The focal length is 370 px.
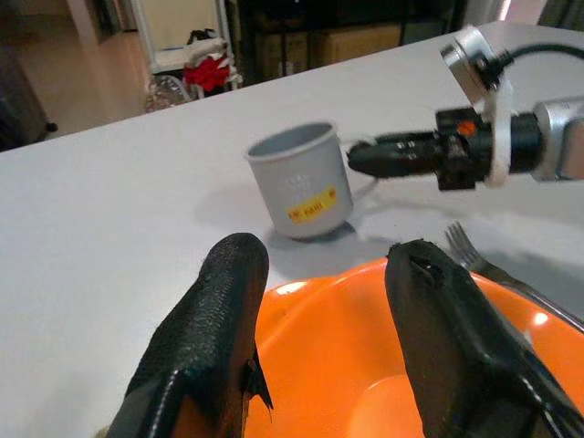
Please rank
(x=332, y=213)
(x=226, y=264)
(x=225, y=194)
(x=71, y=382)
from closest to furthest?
(x=226, y=264) → (x=71, y=382) → (x=332, y=213) → (x=225, y=194)

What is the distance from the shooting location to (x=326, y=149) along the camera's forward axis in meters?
0.308

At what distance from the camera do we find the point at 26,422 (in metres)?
0.237

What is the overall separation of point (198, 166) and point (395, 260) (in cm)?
42.3

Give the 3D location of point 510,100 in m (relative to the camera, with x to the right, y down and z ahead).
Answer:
(0.149, -0.083, 0.259)

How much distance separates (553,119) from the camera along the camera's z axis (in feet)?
0.861

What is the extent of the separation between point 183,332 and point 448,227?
0.349 m

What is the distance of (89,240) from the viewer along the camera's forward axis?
0.374 meters

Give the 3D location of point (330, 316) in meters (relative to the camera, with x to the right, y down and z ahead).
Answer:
(0.021, 0.059, 0.230)

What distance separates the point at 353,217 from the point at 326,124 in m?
0.101

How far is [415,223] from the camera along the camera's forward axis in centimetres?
37.2

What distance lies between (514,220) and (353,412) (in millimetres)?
264

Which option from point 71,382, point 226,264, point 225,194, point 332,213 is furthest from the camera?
point 225,194

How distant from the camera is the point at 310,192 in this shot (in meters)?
0.317

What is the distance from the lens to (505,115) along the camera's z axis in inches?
10.37

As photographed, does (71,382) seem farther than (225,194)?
No

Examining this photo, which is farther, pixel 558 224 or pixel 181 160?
pixel 181 160

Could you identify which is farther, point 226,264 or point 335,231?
point 335,231

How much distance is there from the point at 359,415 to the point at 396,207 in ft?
0.728

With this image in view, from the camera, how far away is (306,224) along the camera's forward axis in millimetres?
332

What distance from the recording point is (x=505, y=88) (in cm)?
25.4

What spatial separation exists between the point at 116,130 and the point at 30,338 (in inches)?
14.70

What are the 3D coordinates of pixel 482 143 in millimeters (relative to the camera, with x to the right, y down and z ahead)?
(137, -56, 275)
